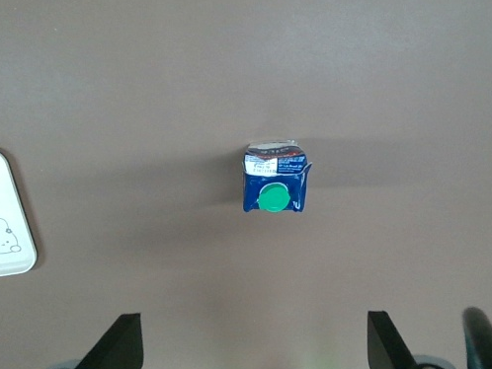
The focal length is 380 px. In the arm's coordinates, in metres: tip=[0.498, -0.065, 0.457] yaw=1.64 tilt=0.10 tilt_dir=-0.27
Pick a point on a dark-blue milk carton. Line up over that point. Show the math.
Dark-blue milk carton: pixel (276, 167)
Spot straight below the gripper: (275, 184)
Gap right in the picture ≈ 0.001 m
Gap up in the picture ≈ 0.018 m
Picture right, in the arm's axes = (cos(yaw), sin(yaw)) = (cos(1.64), sin(1.64)) = (-0.069, 0.998)
Picture up, in the arm's axes = (-sin(yaw), cos(yaw)) = (-0.998, -0.069)
Move = gap right × picture right + gap up × picture up = 0.001 × (-0.069, 0.998) + 0.018 × (-0.998, -0.069) = (-0.018, 0.000) m
Goal = tip + move = (0.498, -0.065) + (-0.018, 0.000) = (0.480, -0.065) m
Length of the move = √((-0.018)² + 0.000²) = 0.018 m
Lined up before the move (within 0.02 m)? 0.018 < 0.02, so yes
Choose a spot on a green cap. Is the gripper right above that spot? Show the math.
Green cap: pixel (274, 197)
Spot straight below the gripper: (275, 184)
Gap right in the picture ≈ -0.001 m
Gap up in the picture ≈ -0.015 m
Picture right, in the arm's axes = (cos(yaw), sin(yaw)) = (cos(1.64), sin(1.64)) = (-0.069, 0.998)
Picture up, in the arm's axes = (-sin(yaw), cos(yaw)) = (-0.998, -0.069)
Move = gap right × picture right + gap up × picture up = -0.001 × (-0.069, 0.998) + (-0.015) × (-0.998, -0.069) = (0.015, 0.000) m
Goal = tip + move = (0.498, -0.065) + (0.015, 0.000) = (0.513, -0.065) m
Length of the move = √(0.015² + 0.000²) = 0.015 m
Lined up (within 0.02 m)? 0.015 < 0.02, so yes
